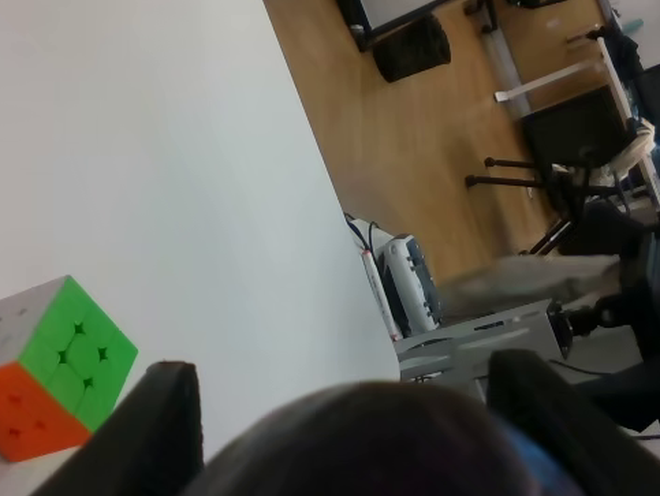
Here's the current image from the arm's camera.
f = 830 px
The distance between the lens and the spot at pixel column 454, row 227 is 355 centimetres.
The distance between the lens and the spot at pixel column 250, row 93 is 74 centimetres.
The distance between the lens and the spot at pixel column 634, row 86 is 488 centimetres.
The distance between the lens and the spot at pixel column 196, row 23 is 69 centimetres.
The distance between the lens and the spot at pixel column 133, row 435 is 9 centimetres.
The distance between the lens and the spot at pixel column 328, row 10 is 303 centimetres.
